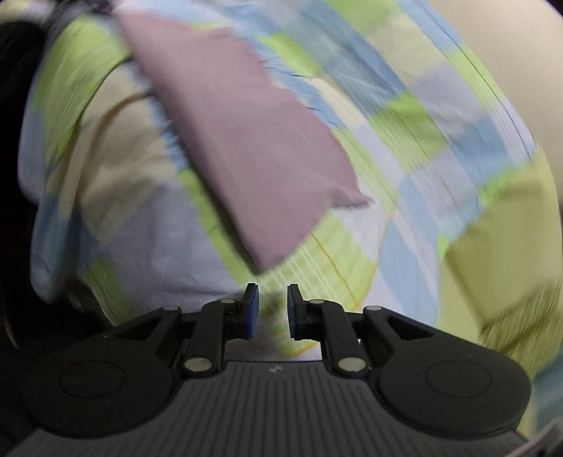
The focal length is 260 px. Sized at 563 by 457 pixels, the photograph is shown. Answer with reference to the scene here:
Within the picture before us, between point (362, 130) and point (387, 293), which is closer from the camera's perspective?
point (387, 293)

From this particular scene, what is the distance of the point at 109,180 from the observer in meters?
0.179

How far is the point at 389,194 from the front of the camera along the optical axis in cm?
44.2

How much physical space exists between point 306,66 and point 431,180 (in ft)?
1.436

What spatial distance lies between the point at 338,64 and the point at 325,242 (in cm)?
55.2

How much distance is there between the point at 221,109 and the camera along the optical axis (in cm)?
21.9

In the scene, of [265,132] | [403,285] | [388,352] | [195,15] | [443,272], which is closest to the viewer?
[388,352]

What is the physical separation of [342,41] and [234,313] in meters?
0.688

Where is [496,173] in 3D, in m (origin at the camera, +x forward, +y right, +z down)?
(0.490, 0.567, -0.147)

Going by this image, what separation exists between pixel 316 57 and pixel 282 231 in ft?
1.930

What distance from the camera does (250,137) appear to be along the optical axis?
231 millimetres

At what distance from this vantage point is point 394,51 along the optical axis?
483mm

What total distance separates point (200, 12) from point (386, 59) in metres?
0.439

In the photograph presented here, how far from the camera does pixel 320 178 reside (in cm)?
28.1

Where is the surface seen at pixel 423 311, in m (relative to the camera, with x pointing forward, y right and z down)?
(0.312, 0.204, 0.112)

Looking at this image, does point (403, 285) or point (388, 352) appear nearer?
point (388, 352)

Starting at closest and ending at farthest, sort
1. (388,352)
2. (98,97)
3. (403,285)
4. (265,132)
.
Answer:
(388,352)
(98,97)
(265,132)
(403,285)

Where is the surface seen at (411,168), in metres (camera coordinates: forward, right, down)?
(0.592, 0.343, -0.156)

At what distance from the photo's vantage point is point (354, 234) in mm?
283

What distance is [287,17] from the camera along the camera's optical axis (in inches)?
21.19

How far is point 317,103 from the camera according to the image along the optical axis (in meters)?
0.460

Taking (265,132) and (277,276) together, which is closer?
(277,276)

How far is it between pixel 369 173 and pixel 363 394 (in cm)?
42.4
